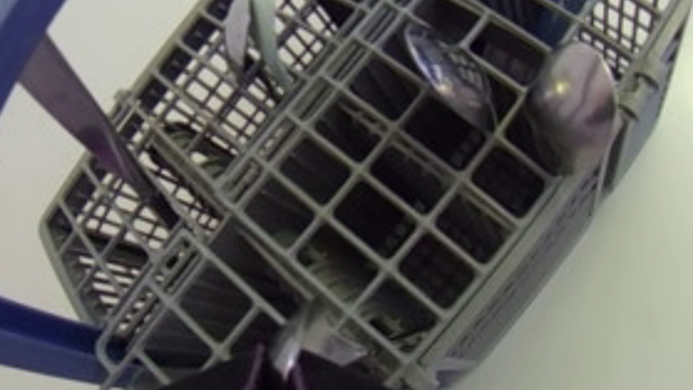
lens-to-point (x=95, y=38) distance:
41.4 centimeters
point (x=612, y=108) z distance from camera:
12.1 centimeters
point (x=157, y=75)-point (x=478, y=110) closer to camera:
point (x=478, y=110)
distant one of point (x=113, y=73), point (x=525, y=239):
point (x=113, y=73)
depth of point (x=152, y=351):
15.4 centimeters
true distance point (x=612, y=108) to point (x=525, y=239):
3.8 centimeters
